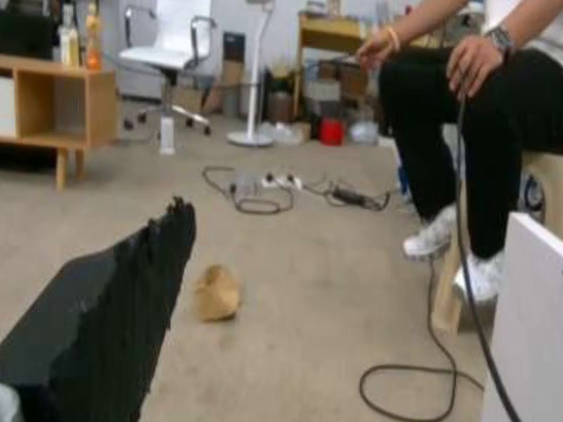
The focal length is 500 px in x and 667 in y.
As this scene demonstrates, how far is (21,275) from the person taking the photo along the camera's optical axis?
1.546 m

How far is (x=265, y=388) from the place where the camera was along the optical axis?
111.9 cm

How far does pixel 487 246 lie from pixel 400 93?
1.419 feet

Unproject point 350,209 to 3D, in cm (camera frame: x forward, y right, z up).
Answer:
(240.8, 34.6, 0.7)

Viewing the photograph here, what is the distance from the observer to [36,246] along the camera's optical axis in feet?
5.689

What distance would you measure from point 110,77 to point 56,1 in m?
1.754

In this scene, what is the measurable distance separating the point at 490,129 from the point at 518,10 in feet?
0.718

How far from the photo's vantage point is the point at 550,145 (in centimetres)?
123.8

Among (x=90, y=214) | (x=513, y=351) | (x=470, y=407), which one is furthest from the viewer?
(x=90, y=214)

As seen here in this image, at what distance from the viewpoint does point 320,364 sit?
47.55 inches

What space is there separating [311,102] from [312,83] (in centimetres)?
13.7

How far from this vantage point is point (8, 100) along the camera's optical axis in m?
2.249

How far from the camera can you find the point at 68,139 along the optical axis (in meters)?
2.305

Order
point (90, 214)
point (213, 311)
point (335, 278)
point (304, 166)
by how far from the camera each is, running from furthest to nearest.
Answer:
point (304, 166), point (90, 214), point (335, 278), point (213, 311)

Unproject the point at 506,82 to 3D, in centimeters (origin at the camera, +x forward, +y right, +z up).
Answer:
(117.5, 56.2, 24.0)

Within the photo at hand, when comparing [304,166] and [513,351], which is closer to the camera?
[513,351]

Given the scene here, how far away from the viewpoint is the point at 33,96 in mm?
2343

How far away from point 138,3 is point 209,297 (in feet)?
13.860

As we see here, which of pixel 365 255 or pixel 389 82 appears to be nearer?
pixel 389 82

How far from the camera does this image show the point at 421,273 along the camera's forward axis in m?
1.757

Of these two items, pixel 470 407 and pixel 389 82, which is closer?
pixel 470 407

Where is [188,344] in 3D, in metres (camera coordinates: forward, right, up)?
(1.268, -0.216, -0.244)

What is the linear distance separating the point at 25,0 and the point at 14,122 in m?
1.749
